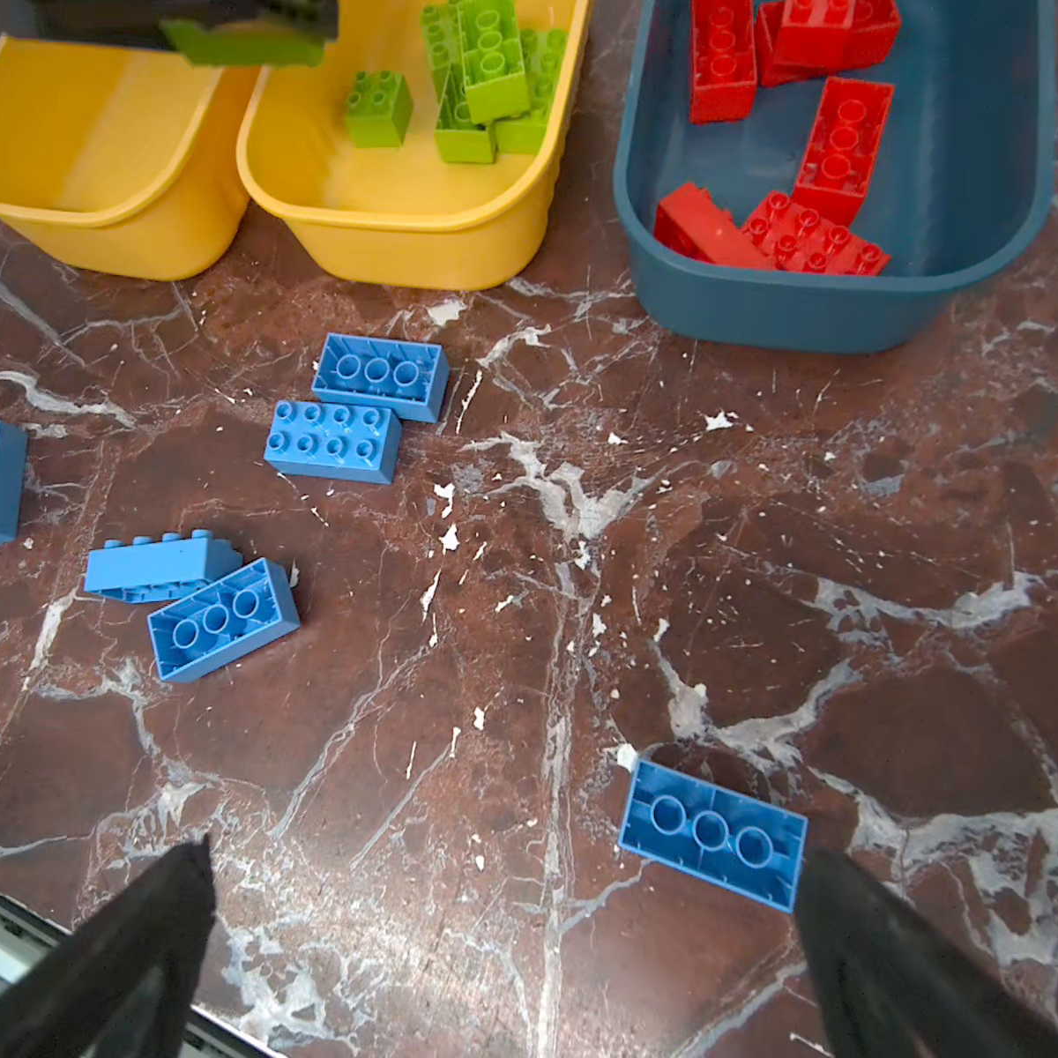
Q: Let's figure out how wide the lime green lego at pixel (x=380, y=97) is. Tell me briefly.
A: Maybe 3.9 cm.
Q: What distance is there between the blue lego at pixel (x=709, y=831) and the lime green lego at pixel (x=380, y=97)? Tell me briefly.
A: Just about 40.1 cm.
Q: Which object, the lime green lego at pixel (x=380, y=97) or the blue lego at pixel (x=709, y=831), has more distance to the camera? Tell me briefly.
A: I think the lime green lego.
